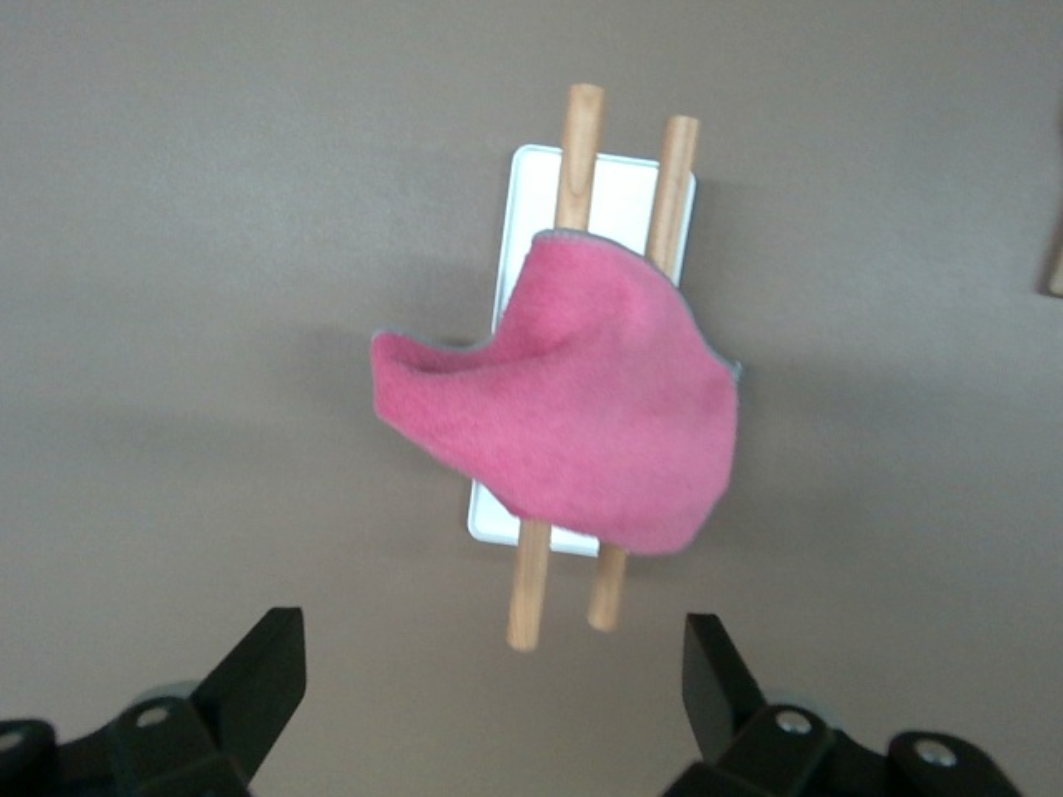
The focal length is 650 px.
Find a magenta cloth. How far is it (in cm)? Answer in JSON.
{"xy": [592, 414], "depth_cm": 26.0}
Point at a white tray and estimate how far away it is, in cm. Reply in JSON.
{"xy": [625, 181], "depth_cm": 37.8}
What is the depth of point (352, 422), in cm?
40.9
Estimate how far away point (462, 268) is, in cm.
39.1
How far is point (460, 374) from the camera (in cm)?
26.4
